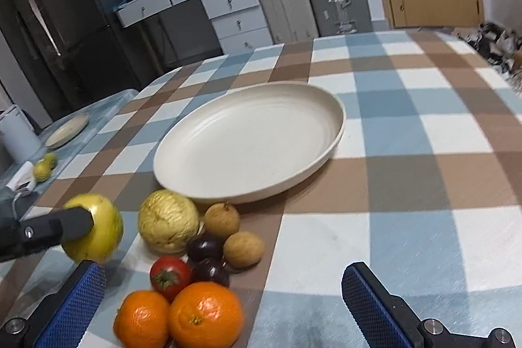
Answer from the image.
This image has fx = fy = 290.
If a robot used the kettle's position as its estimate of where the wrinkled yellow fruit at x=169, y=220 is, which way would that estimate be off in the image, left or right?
Left.
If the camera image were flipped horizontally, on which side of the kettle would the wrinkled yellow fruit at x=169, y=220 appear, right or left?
Left.
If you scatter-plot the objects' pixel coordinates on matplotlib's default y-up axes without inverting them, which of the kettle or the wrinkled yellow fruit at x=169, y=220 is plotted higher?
The wrinkled yellow fruit.
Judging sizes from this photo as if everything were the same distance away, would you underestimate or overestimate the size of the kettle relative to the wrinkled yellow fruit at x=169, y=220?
Underestimate.
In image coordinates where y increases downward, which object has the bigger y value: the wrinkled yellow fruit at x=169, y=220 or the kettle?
The wrinkled yellow fruit.
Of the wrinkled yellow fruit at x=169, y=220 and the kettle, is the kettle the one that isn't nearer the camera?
Yes.
